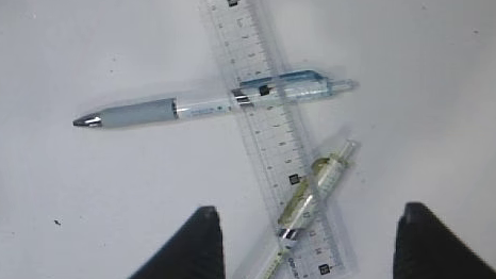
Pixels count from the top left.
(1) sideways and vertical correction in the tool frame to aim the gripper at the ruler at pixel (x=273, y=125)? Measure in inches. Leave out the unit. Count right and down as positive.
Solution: (-0.6, 2.1)
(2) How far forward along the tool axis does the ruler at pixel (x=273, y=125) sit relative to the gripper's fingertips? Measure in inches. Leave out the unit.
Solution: 6.3
